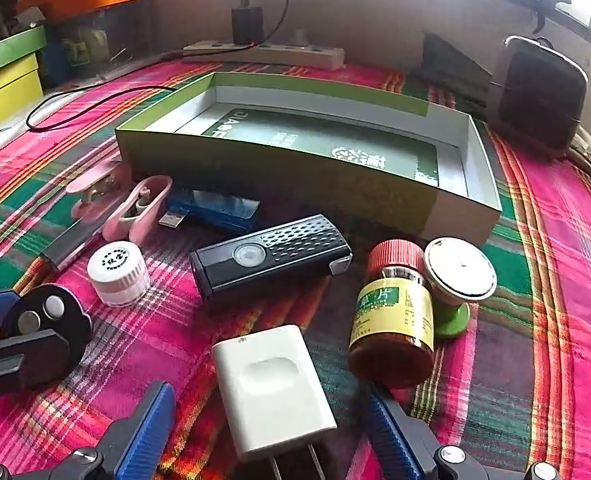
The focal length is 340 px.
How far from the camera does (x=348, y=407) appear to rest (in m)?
0.11

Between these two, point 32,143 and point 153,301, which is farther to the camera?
point 32,143

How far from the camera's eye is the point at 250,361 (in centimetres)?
10.4

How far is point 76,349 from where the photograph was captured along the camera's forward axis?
112mm

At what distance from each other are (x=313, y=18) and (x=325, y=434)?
60.9 cm

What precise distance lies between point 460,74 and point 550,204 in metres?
0.30

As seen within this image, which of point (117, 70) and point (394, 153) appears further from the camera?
point (117, 70)

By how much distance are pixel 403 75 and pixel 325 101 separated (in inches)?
11.03

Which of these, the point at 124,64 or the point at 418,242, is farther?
the point at 124,64

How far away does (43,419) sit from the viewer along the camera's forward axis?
94 millimetres

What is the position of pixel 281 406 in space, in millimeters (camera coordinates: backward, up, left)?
(-94, -49, 4)

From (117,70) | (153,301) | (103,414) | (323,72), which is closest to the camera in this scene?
(103,414)

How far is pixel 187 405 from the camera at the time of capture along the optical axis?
10.9cm

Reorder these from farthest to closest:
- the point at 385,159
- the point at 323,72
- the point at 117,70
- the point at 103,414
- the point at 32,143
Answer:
1. the point at 117,70
2. the point at 323,72
3. the point at 32,143
4. the point at 385,159
5. the point at 103,414

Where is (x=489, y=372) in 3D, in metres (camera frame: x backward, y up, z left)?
(-0.125, -0.054, -0.088)

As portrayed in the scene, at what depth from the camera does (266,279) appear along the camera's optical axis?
0.13 m

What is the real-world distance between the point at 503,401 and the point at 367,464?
6.8 centimetres

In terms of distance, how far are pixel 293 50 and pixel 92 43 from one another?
36.6 centimetres

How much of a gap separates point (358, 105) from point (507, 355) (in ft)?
0.77

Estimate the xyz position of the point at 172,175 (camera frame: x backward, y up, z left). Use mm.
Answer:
(-211, 44, 79)

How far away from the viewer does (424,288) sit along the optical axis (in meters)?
0.12

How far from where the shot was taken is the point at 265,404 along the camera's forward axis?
9.4 cm

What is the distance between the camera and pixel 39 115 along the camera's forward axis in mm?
363
